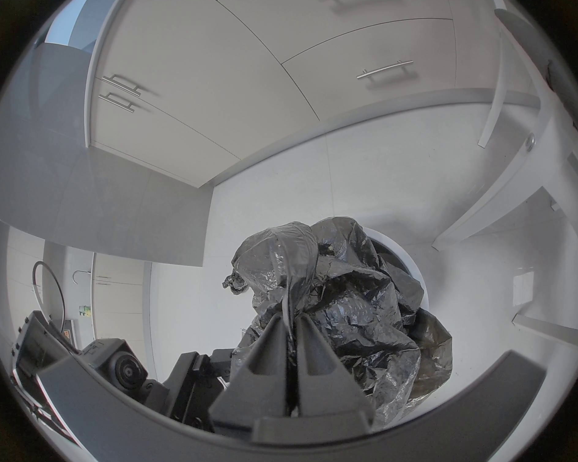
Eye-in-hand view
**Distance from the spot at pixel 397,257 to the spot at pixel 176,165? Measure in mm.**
868 millimeters

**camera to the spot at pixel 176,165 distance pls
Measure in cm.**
61.8 centimeters

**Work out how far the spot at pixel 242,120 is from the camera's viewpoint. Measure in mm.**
431 millimeters

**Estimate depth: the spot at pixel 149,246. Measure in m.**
0.599 meters

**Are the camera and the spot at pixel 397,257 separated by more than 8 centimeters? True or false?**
true

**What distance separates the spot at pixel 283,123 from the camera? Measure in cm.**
45.2 centimeters

